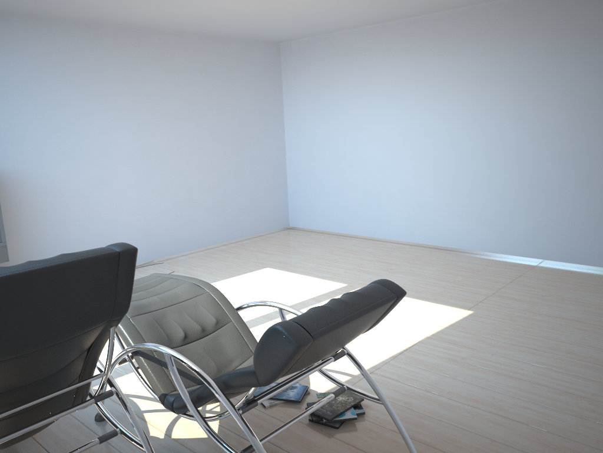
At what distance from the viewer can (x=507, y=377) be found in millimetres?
3416

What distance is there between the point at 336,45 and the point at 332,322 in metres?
6.13

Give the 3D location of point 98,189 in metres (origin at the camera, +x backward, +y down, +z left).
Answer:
(-6.15, -0.43, 2.39)

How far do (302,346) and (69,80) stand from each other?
510 cm

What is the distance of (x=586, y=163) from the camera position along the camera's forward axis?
18.1 feet

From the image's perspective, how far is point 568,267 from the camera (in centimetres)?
577

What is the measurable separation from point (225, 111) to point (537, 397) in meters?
5.63

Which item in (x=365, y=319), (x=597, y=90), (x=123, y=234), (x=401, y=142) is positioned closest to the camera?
(x=365, y=319)

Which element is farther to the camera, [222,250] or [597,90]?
[222,250]

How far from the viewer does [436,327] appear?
4.28 meters

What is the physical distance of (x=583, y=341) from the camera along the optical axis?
12.8ft

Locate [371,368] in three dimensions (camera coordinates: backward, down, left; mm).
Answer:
(-3616, 985, -487)

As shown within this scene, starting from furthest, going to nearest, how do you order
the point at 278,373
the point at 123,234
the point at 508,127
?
the point at 123,234
the point at 508,127
the point at 278,373

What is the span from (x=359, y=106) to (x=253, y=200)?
212cm

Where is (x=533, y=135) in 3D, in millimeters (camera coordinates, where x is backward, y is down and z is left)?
(-5819, -1014, -2589)

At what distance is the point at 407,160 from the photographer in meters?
6.95

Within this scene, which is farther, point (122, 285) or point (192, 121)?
point (192, 121)

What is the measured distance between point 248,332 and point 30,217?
11.9ft

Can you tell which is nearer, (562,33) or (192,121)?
(562,33)

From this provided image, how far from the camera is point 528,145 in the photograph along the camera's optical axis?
19.3ft

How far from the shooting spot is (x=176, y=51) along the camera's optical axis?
266 inches

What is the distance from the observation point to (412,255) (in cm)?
661

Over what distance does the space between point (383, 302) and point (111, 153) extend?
16.1 feet
